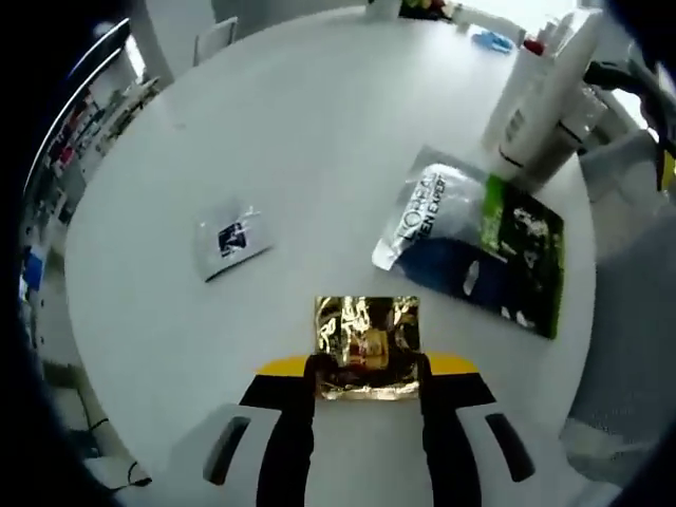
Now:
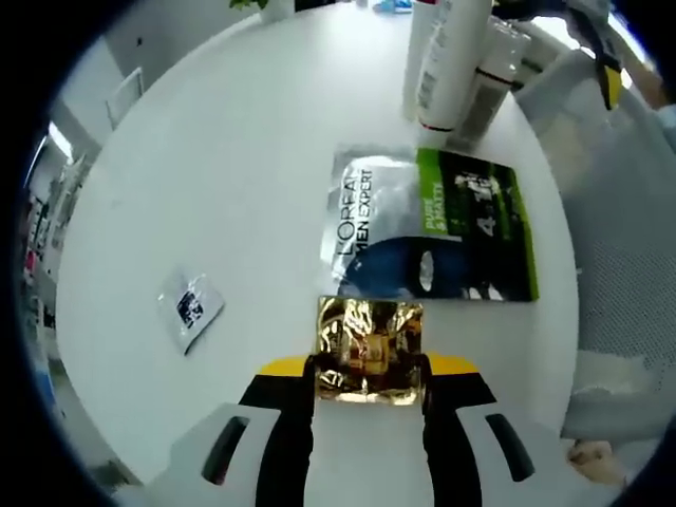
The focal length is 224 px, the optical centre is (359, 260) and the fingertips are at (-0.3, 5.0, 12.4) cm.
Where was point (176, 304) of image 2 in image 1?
[219, 231]
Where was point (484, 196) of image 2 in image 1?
[534, 233]
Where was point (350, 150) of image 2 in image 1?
[432, 154]
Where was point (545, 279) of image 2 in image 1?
[564, 325]
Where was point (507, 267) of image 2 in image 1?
[538, 300]
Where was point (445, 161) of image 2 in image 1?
[509, 192]
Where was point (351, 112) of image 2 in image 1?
[438, 123]
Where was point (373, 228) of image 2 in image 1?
[437, 225]
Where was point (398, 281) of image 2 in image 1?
[445, 278]
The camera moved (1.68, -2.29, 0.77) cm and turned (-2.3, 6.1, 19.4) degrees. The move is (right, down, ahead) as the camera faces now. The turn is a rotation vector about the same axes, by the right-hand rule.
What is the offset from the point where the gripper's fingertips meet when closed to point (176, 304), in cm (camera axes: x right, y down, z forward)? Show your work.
Same point in image 1: (219, 231)
Lens distortion: too large to triangulate
Depth ≈ 13.1 cm
Right of the camera ≈ -14.5 cm
Down from the camera ≈ 3.5 cm
Offset = (right, down, depth) − fingertips = (-14.5, 3.5, 13.1) − (-0.3, 5.0, 12.4) = (-14.2, -1.5, 0.7) cm
Between the fingers? no
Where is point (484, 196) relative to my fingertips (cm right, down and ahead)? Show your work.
Same point in image 1: (534, 233)
Lens distortion: too large to triangulate
Depth ≈ 14.6 cm
Right of the camera ≈ 9.4 cm
Down from the camera ≈ -4.8 cm
Offset = (right, down, depth) − fingertips = (9.4, -4.8, 14.6) − (-0.3, 5.0, 12.4) = (9.7, -9.8, 2.2) cm
Between the fingers? no
